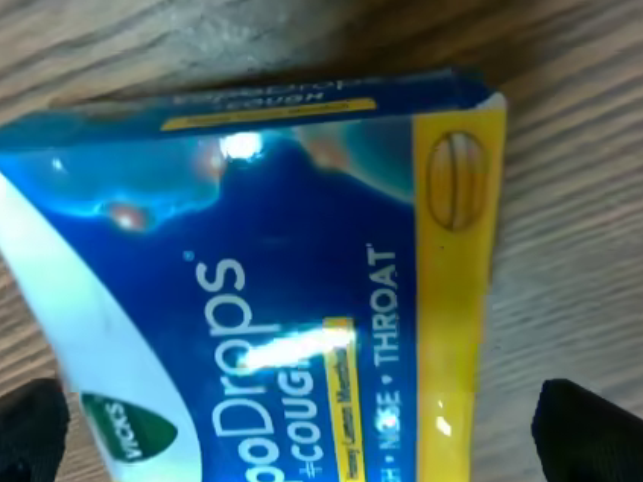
From the hand camera's perspective, the yellow label at (339, 358) is offset from the gripper centerline by 15 millimeters up.
In the wrist camera image, the vertical offset of the box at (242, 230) from the gripper's pointing line is 39 millimeters up.
In the left-right direction, the yellow label at (339, 358) is displaced from the claw by 8 millimeters right.
Taken left-right from the claw, the box is located 8 millimeters left.
